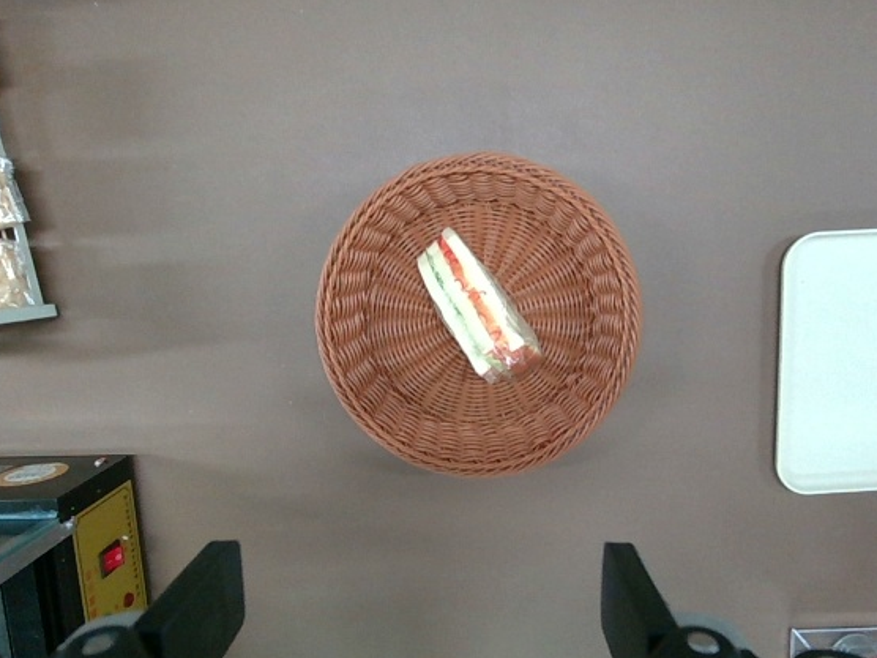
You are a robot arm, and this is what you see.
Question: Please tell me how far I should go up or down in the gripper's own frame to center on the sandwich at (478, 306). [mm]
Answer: up by 35 millimetres

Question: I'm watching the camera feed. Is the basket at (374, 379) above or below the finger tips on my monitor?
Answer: above

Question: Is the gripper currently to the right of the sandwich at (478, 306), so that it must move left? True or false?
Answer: false

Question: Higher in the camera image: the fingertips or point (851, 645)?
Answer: the fingertips

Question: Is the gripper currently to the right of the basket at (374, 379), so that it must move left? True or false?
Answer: true

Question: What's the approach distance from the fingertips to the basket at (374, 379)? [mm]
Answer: 433 millimetres

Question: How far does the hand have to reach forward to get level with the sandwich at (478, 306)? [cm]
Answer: 35.0 centimetres

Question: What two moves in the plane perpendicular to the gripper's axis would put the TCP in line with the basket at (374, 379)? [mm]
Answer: left by 81 millimetres / down by 43 millimetres

